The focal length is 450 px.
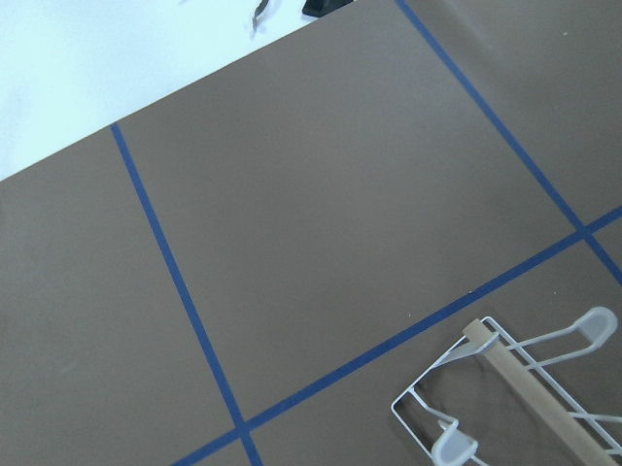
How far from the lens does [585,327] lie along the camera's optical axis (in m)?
0.300

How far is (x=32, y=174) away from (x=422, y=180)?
1.571ft

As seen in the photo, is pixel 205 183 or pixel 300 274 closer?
pixel 300 274

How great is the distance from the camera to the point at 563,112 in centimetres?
52.0

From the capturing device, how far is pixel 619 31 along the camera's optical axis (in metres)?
0.546

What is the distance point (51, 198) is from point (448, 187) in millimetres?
473

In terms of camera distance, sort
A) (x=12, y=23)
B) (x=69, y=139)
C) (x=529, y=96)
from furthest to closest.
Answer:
1. (x=12, y=23)
2. (x=69, y=139)
3. (x=529, y=96)

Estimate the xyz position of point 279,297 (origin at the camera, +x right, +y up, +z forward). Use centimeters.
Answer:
(-3.4, -6.7, 48.4)

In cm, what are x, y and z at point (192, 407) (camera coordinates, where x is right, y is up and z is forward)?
(-12.0, -17.5, 45.7)

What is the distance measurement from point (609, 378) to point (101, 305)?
52.6 cm

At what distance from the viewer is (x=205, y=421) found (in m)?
0.451

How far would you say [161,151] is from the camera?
1.825 feet

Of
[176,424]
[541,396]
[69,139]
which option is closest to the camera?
[541,396]

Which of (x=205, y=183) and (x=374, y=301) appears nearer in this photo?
(x=374, y=301)

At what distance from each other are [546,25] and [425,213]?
0.295 metres

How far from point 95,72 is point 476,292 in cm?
67.0

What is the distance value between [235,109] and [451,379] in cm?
39.8

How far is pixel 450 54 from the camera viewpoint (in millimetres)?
559

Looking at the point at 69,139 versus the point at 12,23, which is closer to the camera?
the point at 69,139

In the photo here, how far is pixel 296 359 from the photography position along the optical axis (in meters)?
0.461

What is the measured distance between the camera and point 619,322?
441 millimetres

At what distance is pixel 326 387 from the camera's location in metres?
0.450

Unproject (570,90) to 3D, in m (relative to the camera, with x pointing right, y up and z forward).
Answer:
(0.305, 0.169, 0.527)
